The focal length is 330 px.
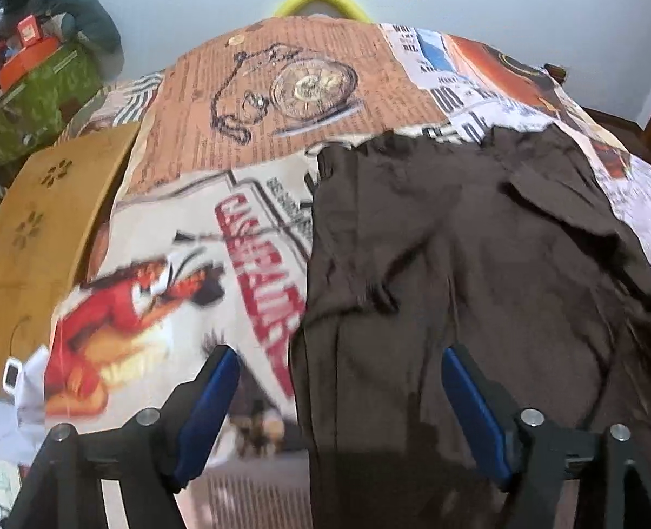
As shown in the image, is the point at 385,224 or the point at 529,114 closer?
the point at 385,224

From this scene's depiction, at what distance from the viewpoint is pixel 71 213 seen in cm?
39.0

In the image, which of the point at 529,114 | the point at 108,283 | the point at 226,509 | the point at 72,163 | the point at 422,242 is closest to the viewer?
the point at 226,509

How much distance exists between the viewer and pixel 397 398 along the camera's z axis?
0.157 metres

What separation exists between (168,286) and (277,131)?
0.265 metres

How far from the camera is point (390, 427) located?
0.148 metres

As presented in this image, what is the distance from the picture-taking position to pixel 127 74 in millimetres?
1126

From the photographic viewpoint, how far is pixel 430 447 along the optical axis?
0.141 m

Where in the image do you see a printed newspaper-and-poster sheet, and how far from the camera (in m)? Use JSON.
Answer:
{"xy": [188, 262], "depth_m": 0.267}

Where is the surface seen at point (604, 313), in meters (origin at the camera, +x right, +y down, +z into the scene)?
(0.196, 0.035, 0.172)

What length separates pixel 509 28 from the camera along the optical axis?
1040 millimetres

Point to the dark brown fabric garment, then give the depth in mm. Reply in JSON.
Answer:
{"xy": [447, 262], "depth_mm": 200}

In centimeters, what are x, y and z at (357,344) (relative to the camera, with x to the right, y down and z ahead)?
(1.7, 4.4, 17.8)

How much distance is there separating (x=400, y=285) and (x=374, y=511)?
0.439 ft

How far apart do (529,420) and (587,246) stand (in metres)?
0.200

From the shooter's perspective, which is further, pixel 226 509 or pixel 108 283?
pixel 108 283

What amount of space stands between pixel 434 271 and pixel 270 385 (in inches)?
4.83

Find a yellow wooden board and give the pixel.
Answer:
[37,251]

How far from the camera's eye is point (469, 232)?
0.683 ft

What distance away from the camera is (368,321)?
19.0 cm
